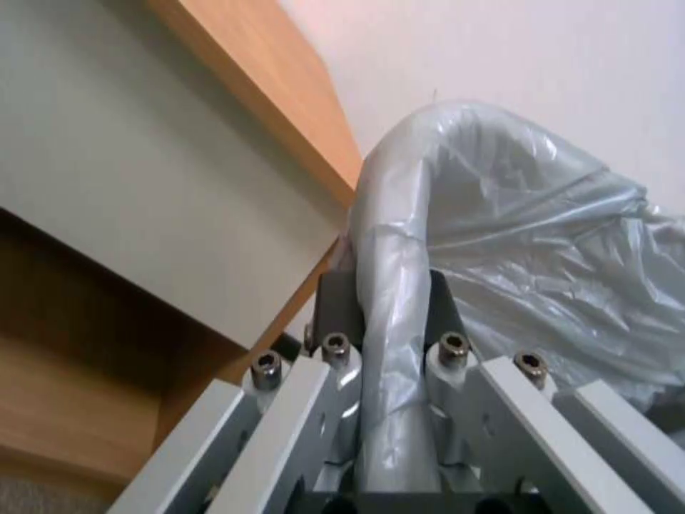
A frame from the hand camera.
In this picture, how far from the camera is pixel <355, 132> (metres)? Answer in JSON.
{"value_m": 0.595}
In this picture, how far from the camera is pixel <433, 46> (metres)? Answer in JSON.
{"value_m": 0.554}
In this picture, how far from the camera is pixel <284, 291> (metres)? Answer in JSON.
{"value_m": 0.289}
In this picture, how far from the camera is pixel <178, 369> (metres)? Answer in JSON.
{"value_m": 0.457}
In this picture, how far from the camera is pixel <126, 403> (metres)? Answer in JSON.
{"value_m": 0.435}
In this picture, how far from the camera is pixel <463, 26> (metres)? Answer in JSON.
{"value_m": 0.550}
